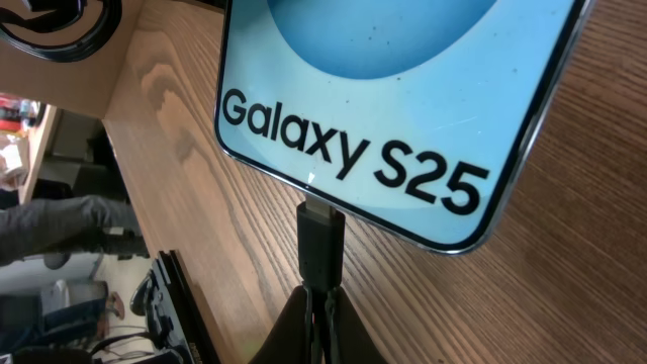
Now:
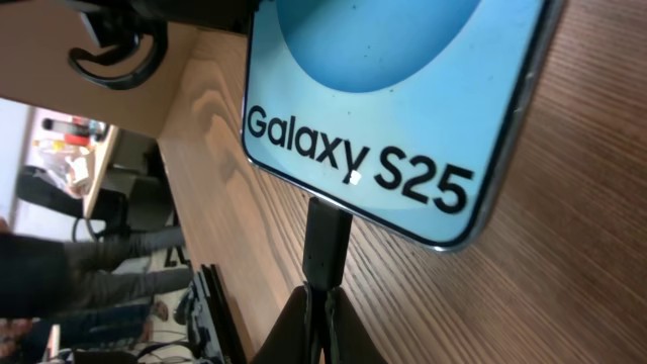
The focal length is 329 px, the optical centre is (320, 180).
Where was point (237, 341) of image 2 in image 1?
[202, 328]
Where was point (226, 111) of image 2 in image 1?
[180, 86]
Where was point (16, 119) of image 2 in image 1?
out of view
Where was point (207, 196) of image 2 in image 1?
[163, 179]
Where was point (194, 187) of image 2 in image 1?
[147, 170]
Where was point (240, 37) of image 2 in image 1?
[193, 6]
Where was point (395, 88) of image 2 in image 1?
moved
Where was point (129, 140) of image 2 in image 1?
[70, 123]
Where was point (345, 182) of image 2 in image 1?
moved
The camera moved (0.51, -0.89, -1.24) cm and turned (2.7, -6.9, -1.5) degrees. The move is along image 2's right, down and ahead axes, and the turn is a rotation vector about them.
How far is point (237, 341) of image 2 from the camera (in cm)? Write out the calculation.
Match in image 1: (202, 328)
Lens distortion: small
Corrected for the turn = (202, 328) rotated by (-2.7, 6.9, 1.5) degrees = (239, 339)
Shift in x = 239 − 237 = 2 px, too small to triangulate
Depth by eye ≈ 35.8 cm
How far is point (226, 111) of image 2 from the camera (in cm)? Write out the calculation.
Match in image 1: (180, 86)
Lens distortion: small
Corrected for the turn = (180, 86) rotated by (-2.7, 6.9, 1.5) degrees = (228, 103)
Shift in y = 103 − 111 = -8 px, too small to triangulate
Depth by eye ≈ 46.3 cm
